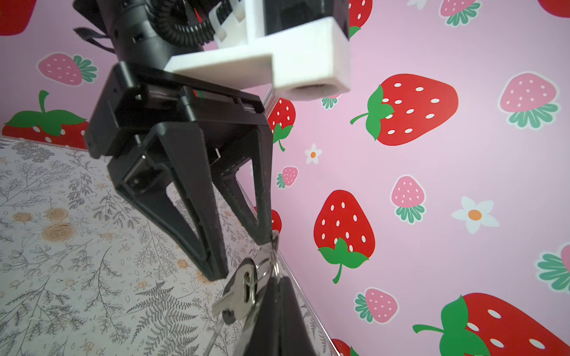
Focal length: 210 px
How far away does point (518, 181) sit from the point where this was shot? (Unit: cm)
36.8 cm
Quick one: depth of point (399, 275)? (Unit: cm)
46.1 cm
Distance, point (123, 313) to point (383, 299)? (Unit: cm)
50.3 cm
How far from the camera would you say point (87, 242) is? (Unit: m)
0.359 m
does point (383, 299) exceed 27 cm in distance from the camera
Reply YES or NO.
YES
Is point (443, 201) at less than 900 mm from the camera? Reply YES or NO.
YES
